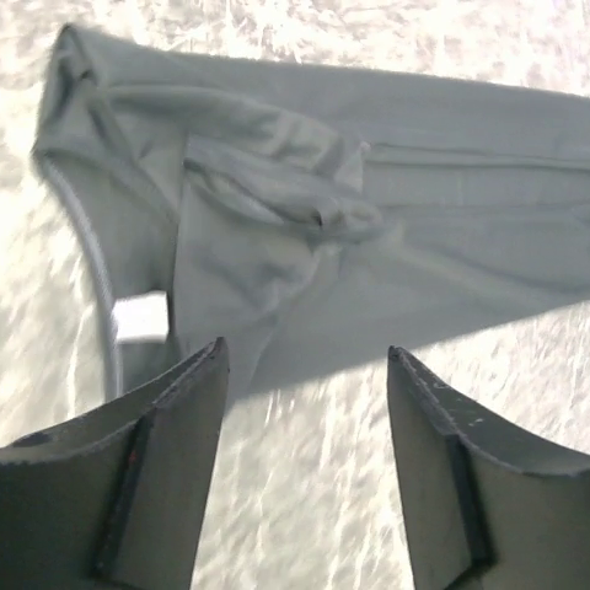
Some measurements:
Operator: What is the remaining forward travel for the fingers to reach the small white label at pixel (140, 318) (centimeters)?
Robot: 9.7
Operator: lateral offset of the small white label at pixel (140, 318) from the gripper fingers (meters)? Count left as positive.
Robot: 0.111
